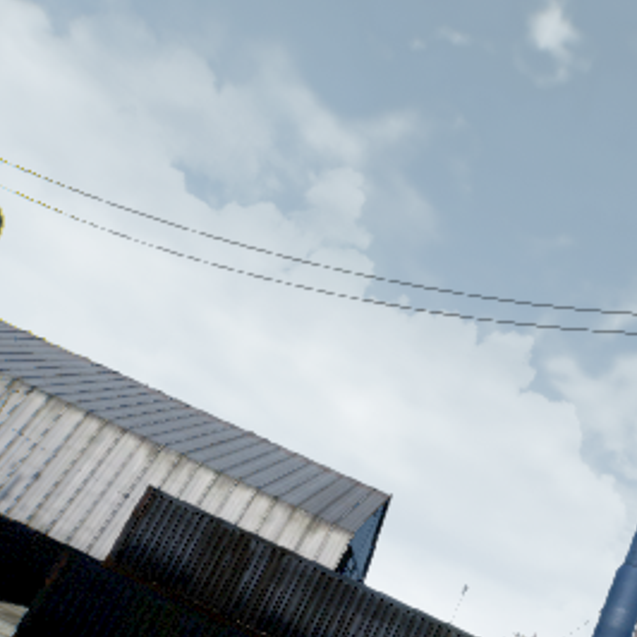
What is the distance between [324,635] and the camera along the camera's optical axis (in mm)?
23168

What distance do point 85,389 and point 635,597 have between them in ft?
190

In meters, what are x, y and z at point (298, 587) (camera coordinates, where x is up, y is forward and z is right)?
(-8.87, 23.96, -0.60)

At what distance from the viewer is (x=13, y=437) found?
53644mm

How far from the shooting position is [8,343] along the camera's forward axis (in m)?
65.2

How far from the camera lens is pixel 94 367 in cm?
6772

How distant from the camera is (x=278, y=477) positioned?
55.4 m

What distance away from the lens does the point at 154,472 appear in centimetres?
5203

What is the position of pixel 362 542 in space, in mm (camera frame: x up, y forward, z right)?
(-18198, 59000, 3688)

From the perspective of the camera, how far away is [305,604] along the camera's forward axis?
931 inches

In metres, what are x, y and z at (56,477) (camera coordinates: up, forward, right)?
(-10.99, 51.75, -16.81)

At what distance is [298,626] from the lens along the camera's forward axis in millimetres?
23383

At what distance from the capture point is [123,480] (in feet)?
170
